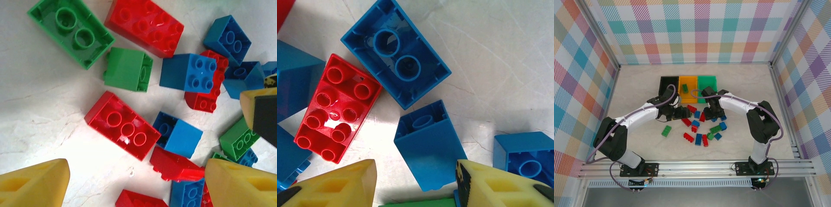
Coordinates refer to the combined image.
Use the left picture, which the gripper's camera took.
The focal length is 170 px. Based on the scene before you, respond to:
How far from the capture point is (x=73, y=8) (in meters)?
0.114

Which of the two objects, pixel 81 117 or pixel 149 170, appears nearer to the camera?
pixel 81 117

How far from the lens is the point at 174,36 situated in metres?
0.151

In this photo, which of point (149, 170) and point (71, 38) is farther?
point (149, 170)

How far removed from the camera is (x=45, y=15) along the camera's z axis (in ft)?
0.357

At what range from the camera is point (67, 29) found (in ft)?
0.367

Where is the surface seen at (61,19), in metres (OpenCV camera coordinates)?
(-0.051, -0.058, 0.114)

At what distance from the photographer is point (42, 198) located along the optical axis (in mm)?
68

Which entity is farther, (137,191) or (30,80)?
(137,191)

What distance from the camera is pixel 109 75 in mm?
136

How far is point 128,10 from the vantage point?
0.127 meters

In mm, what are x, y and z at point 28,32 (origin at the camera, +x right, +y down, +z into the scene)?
(-77, -51, 120)

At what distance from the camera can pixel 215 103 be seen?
0.610 feet

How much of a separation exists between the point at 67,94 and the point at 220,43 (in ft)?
0.513

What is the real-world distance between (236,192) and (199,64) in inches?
4.15

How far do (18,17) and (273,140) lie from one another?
0.736 feet

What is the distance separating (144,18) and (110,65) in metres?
0.047
